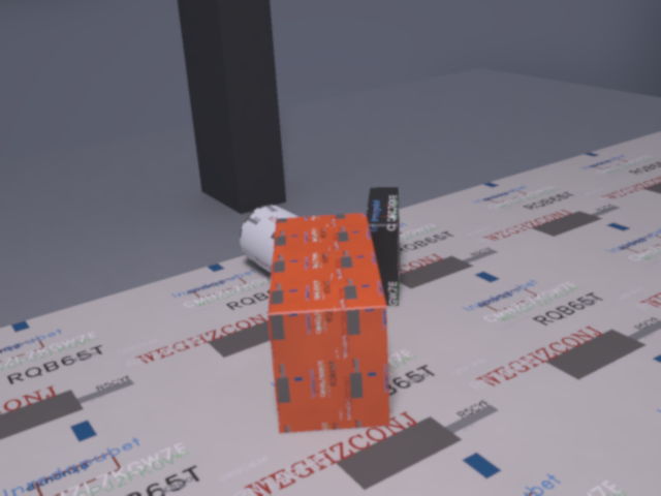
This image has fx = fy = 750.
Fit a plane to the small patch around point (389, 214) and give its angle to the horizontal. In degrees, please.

0 deg.

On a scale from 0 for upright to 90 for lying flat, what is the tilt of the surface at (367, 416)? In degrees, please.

0 deg.

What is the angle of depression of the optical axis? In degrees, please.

23 deg.

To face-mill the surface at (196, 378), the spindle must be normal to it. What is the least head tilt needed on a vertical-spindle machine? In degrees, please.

0 deg.

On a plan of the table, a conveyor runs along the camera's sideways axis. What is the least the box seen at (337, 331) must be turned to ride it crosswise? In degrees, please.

1 deg.

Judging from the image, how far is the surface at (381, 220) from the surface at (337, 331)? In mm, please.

207 mm.

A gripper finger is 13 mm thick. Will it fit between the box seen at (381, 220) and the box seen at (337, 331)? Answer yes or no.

No.

